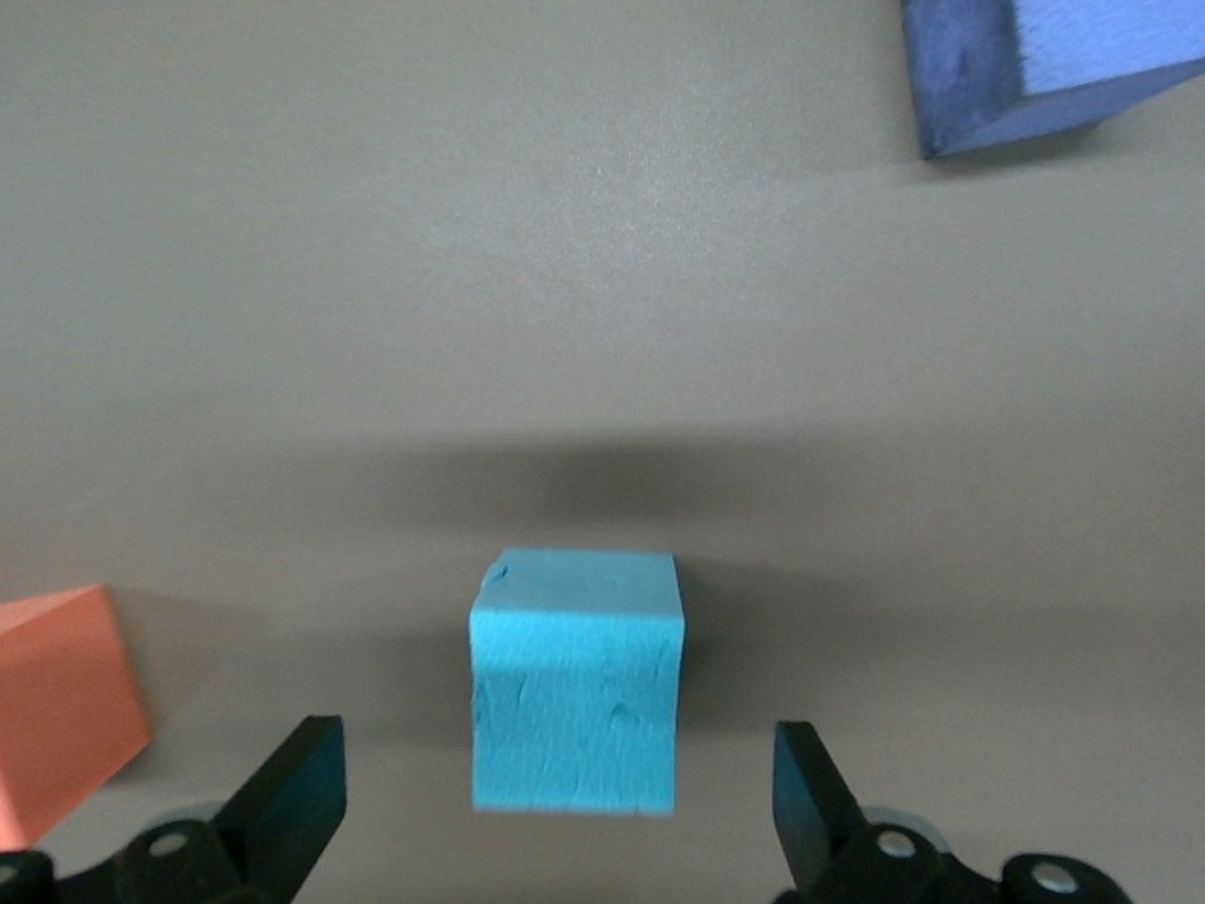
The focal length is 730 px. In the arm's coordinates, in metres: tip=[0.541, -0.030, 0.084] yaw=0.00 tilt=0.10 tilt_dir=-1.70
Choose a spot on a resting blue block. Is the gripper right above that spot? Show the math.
Resting blue block: pixel (575, 631)
Where the gripper would land: (571, 667)
Gap right in the picture ≈ 0.001 m
Gap up in the picture ≈ 0.010 m
Picture right, in the arm's axes = (cos(yaw), sin(yaw)) = (cos(0.00), sin(0.00)) = (1.000, 0.000)
Picture up, in the arm's axes = (-sin(yaw), cos(yaw)) = (0.000, 1.000)
Move = gap right · picture right + gap up · picture up = 0.001 · (1.000, 0.000) + 0.010 · (0.000, 1.000) = (0.001, 0.010) m
New position = tip + move = (0.541, -0.030) + (0.001, 0.010) = (0.542, -0.020) m
Length of the move = √(0.001² + 0.010²) = 0.010 m
Lined up (within 0.02 m)? 0.010 < 0.02, so yes
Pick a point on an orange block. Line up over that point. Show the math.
Orange block: pixel (72, 716)
Where the gripper would land: (571, 667)
Gap right in the picture ≈ -0.164 m
Gap up in the picture ≈ -0.030 m
Picture right, in the arm's axes = (cos(yaw), sin(yaw)) = (cos(0.00), sin(0.00)) = (1.000, 0.000)
Picture up, in the arm's axes = (-sin(yaw), cos(yaw)) = (0.000, 1.000)
Move = gap right · picture right + gap up · picture up = -0.164 · (1.000, 0.000) + (-0.030) · (0.000, 1.000) = (-0.164, -0.030) m
New position = tip + move = (0.541, -0.030) + (-0.164, -0.030) = (0.377, -0.060) m
Length of the move = √((-0.164)² + (-0.030)²) = 0.167 m
Lined up before moving (within 0.02 m)? 0.167 ≥ 0.02, so no
